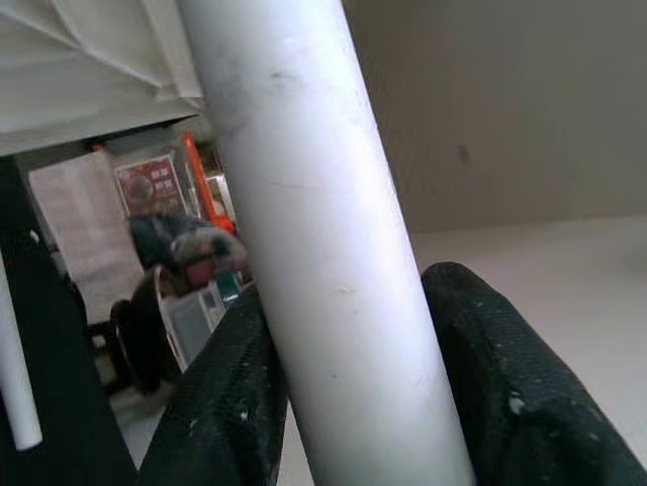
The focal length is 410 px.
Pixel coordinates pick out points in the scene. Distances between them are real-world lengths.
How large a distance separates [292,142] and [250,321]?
3.1 cm

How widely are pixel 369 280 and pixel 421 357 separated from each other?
15 millimetres

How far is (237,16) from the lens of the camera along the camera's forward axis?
6.3cm

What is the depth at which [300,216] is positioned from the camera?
0.063 meters

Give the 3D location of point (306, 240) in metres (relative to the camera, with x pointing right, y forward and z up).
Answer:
(-0.003, 0.063, 0.000)

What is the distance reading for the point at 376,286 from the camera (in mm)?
64

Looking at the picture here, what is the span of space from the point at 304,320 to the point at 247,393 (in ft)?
0.045

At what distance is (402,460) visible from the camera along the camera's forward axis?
0.204 feet

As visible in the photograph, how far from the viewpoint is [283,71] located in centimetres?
6.2

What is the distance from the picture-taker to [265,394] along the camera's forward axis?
0.062 metres

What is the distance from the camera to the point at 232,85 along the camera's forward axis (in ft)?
0.208

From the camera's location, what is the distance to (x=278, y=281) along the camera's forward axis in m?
0.067

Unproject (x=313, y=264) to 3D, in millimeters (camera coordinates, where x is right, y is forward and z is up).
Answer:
(-1, 63, -4)

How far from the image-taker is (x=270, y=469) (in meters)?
0.062

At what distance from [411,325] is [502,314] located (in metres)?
0.015

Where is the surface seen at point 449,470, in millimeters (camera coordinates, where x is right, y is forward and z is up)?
(20, 64, -36)
